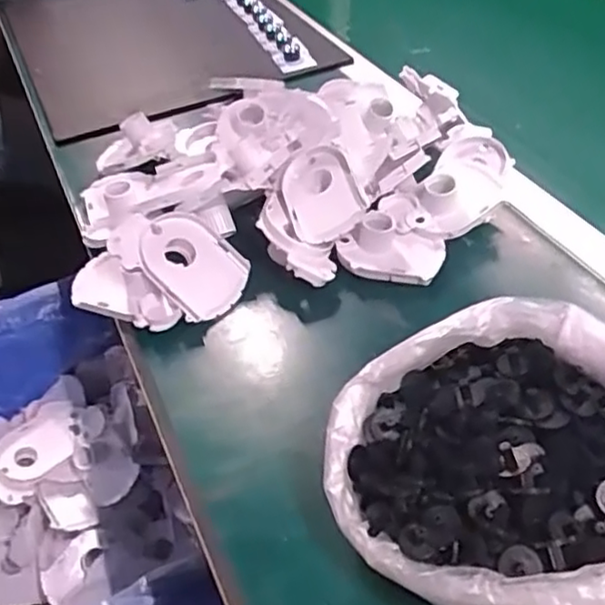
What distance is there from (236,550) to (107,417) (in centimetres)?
40.8

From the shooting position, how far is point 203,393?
1.604 ft

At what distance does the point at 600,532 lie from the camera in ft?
1.07

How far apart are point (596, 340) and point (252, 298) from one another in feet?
0.91

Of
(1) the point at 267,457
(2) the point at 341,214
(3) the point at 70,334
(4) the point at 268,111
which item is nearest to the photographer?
(1) the point at 267,457

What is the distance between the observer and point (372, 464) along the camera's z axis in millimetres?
370

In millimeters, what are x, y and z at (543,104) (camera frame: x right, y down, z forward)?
(557, -458, 1505)

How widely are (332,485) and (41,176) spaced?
0.93 metres

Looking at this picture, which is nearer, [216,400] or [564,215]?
[216,400]

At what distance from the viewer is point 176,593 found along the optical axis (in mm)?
539

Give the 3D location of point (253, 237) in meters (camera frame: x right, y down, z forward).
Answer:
(-0.041, -0.054, 0.562)

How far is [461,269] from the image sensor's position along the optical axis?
0.54m

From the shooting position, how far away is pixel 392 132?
572mm

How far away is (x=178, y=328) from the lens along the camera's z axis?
51.1 centimetres

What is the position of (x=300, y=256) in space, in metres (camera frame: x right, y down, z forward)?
(-0.001, -0.036, 0.516)

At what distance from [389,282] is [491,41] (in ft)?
3.74

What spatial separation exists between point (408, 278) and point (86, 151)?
40.7cm

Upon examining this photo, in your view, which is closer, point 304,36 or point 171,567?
point 171,567

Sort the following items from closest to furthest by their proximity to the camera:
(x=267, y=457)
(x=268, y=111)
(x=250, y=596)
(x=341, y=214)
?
(x=250, y=596)
(x=267, y=457)
(x=341, y=214)
(x=268, y=111)

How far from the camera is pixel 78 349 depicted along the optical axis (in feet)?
2.70

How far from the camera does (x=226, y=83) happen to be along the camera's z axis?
692mm

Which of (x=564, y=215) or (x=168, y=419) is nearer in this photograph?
(x=168, y=419)

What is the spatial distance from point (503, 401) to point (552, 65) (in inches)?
50.35
